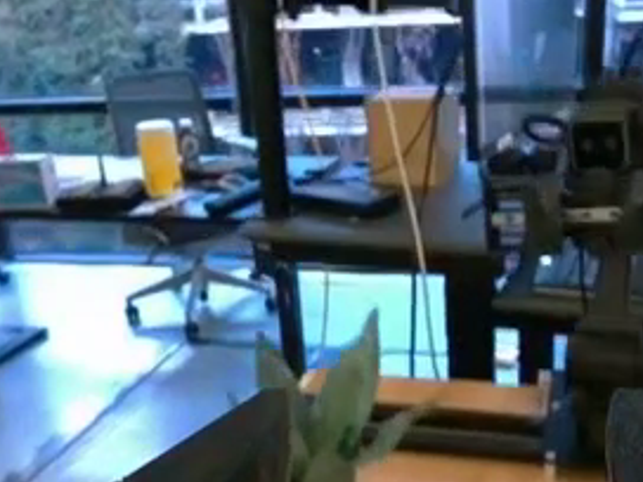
Query: Check which of point (511, 303) and point (81, 46) is farther from the camera.
Result: Point (81, 46)
Query: Check which of point (462, 171) and point (20, 433) is farther from the camera.
Result: Point (20, 433)
Query: Check which of point (100, 327) and point (464, 466) is farther from the camera.
Result: Point (100, 327)
Query: Find the depth of point (126, 154). Round it. Spell it out.
Result: Eleven feet
Query: Quick check: how far is point (81, 46) from point (464, 466)? Round it. Spell it out.
Result: Twelve feet
Query: Estimate, in the real 3D scene, the distance from point (511, 303) to point (20, 433). Round it. Spell it out.
Result: Seven feet
